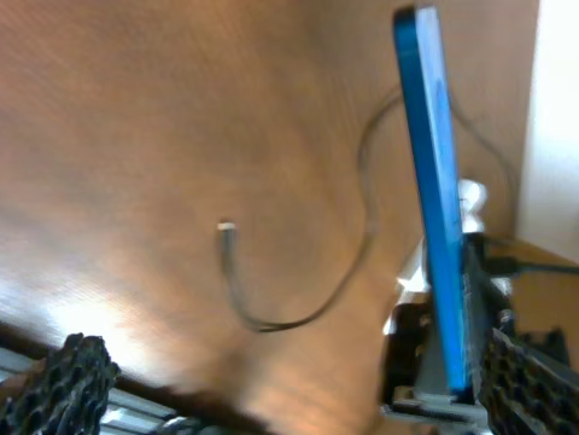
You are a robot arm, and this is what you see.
measured depth of the spot at pixel 65,98: 23.3 cm
greater camera distance (the spot at pixel 528,157, the spot at pixel 92,395): the spot at pixel 528,157
distance the spot at pixel 101,154 to the spot at pixel 391,407: 24.2 cm
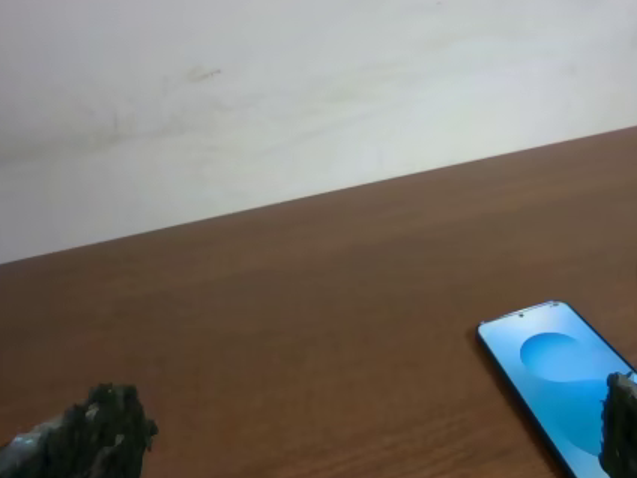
measured depth of the spot at pixel 228,101: 57.1 cm
greater camera distance (the spot at pixel 499,114, the spot at pixel 51,460): the spot at pixel 499,114
distance the spot at pixel 51,460 to the spot at pixel 113,74: 54.8 cm
